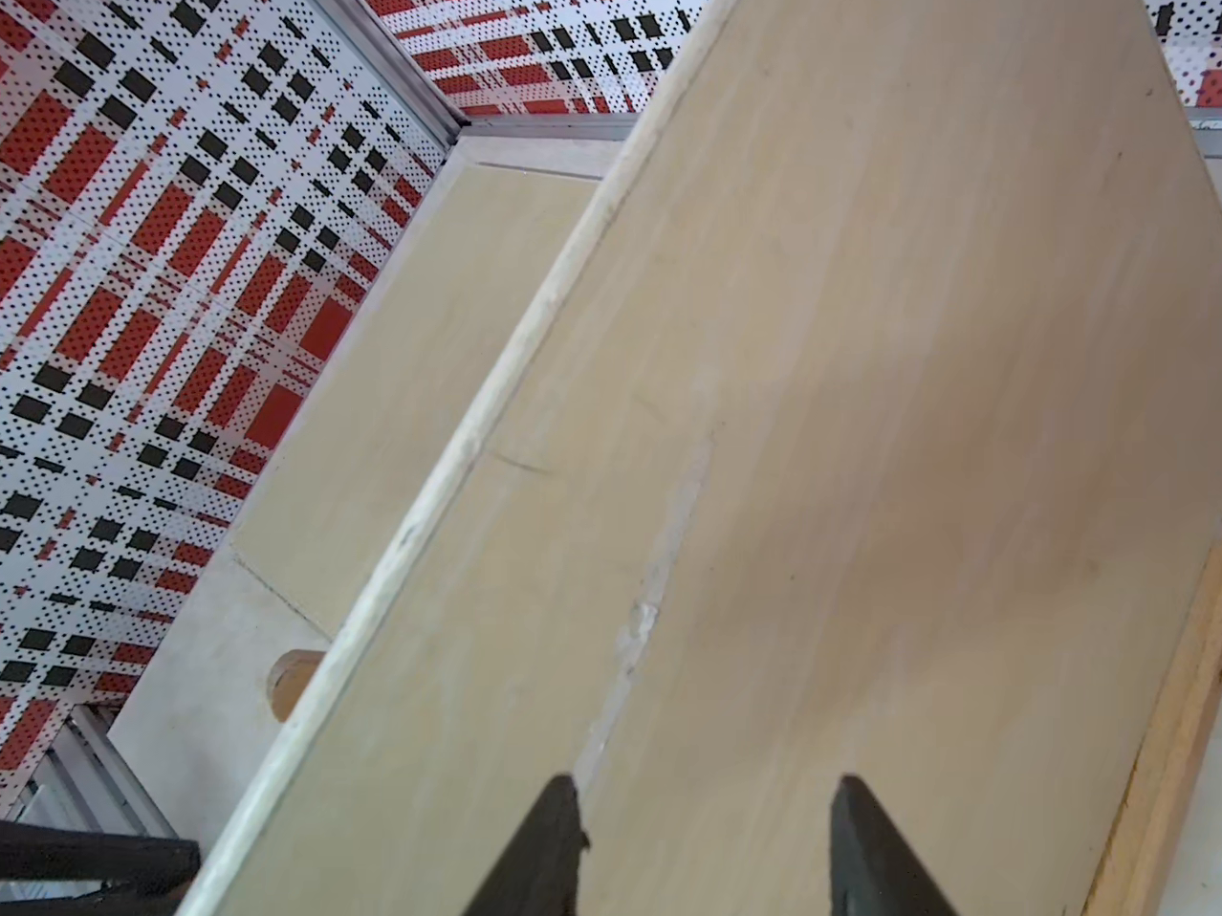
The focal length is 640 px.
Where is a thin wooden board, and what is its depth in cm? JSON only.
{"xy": [372, 429], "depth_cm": 63.7}
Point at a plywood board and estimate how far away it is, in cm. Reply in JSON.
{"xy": [812, 521], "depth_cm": 15.5}
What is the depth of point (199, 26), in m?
0.623
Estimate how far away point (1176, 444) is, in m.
0.254
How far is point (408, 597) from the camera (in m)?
0.107
